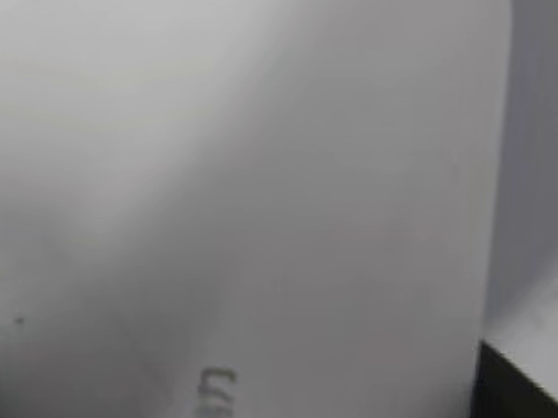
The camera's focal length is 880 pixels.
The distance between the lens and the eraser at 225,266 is 100 millimetres.
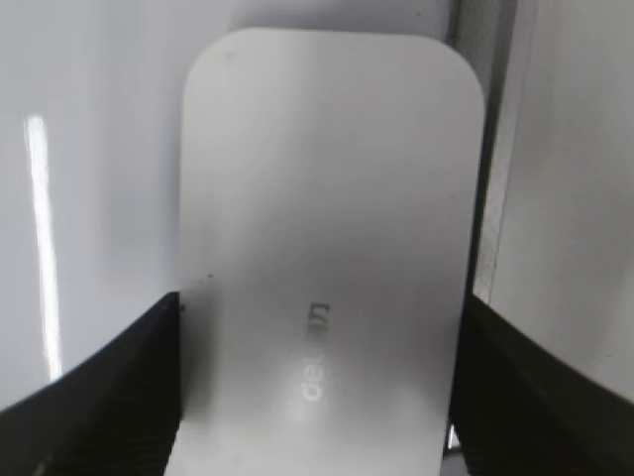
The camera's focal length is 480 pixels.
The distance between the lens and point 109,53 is 130 millimetres.
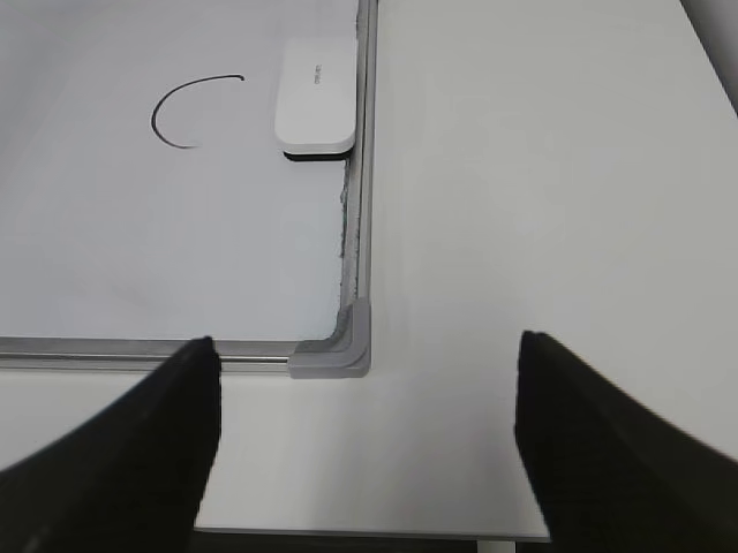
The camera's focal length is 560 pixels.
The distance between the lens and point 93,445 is 79 millimetres.
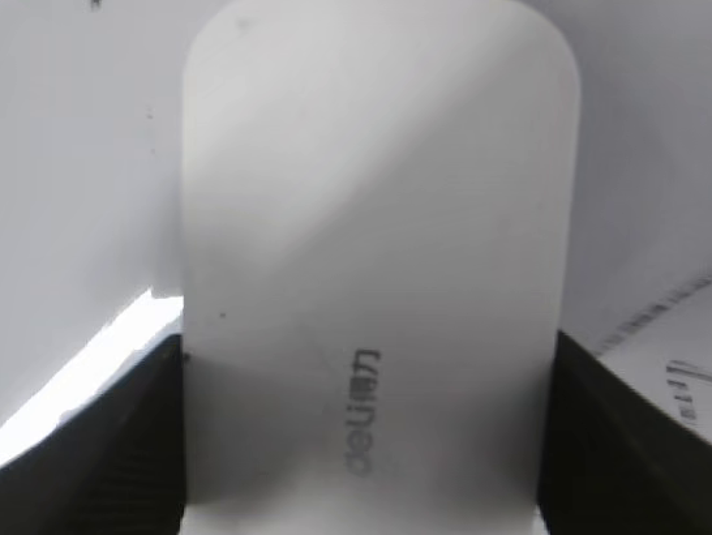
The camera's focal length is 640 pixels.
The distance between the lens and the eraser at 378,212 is 97 millimetres.
